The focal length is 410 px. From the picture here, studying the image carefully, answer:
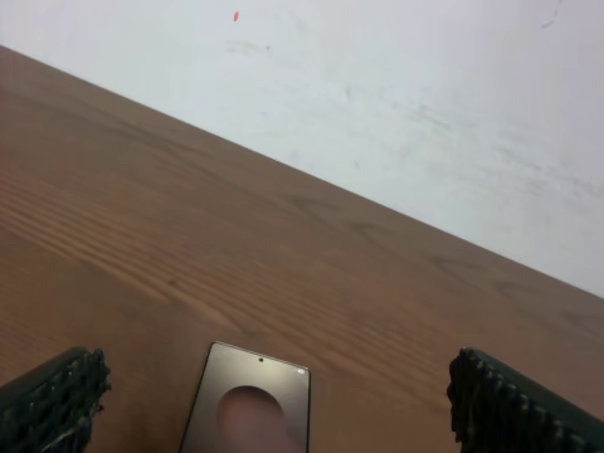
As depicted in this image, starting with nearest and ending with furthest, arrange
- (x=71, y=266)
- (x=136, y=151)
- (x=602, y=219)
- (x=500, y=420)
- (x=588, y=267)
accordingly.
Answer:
(x=500, y=420) < (x=71, y=266) < (x=136, y=151) < (x=602, y=219) < (x=588, y=267)

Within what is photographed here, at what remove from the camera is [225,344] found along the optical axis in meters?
0.29

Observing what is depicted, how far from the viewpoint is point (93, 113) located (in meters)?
0.52

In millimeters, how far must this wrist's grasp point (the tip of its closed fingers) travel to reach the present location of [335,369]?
244

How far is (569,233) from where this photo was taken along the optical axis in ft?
2.03

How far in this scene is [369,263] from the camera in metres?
0.47

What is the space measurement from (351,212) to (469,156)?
18.4 centimetres

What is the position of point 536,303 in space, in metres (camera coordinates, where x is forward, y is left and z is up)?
(0.543, -0.303, -0.100)

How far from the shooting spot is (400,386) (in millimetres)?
334

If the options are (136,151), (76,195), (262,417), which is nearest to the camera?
(262,417)

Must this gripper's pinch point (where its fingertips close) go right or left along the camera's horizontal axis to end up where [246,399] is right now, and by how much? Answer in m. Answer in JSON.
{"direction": "left", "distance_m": 0.031}

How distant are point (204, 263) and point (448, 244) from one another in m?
0.37

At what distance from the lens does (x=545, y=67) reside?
1.702ft

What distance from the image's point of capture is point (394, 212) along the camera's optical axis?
62.2cm

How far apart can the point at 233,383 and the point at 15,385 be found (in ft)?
0.70

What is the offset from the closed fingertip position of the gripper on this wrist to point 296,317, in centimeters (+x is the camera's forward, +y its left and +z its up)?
(25.9, -0.1, -4.5)

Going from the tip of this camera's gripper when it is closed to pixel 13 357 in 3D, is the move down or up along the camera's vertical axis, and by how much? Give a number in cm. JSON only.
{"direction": "down", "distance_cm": 4.5}

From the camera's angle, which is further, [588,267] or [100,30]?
[588,267]

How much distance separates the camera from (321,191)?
0.58 meters

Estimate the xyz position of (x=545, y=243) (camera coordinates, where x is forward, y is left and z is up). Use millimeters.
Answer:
(631, -364, -26)

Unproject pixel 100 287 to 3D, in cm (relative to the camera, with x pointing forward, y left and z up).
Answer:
(30.0, 15.3, -4.6)

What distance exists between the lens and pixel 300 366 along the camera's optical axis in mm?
298

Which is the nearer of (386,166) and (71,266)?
(71,266)

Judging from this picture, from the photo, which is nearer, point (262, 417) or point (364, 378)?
point (262, 417)

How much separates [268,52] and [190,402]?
458 millimetres

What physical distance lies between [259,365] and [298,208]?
0.862 feet

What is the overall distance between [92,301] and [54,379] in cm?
23.7
